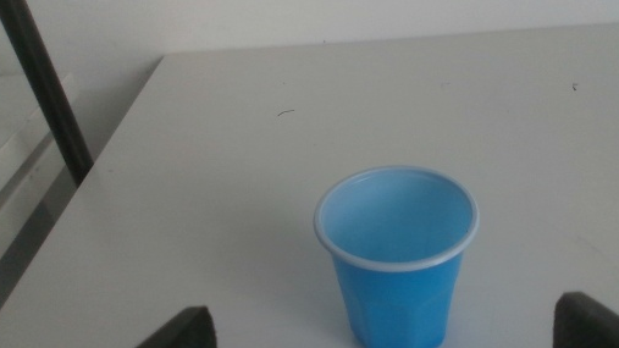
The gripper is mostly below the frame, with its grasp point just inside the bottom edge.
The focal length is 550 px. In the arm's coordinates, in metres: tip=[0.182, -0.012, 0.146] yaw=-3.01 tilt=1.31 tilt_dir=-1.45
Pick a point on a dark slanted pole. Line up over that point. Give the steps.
Dark slanted pole: at (37, 76)
Spot straight below the gripper: below the picture
Gap right in the picture ≈ -0.244 m
Gap up in the picture ≈ 0.302 m
Picture right, in the arm's axes = (cos(yaw), sin(yaw)) = (cos(-3.01), sin(-3.01)) = (-0.991, -0.131)
Picture up, in the arm's axes = (-sin(yaw), cos(yaw)) = (0.131, -0.991)
Move = gap right * picture right + gap up * picture up = -0.244 * (-0.991, -0.131) + 0.302 * (0.131, -0.991) = (0.281, -0.267) m
New position = tip + move = (0.182, -0.012) + (0.281, -0.267) = (0.463, -0.279) m
Distance to move = sqrt(0.281^2 + (-0.267)^2) = 0.388 m
Already lined up (within 0.02 m)? 0.388 >= 0.02, so no
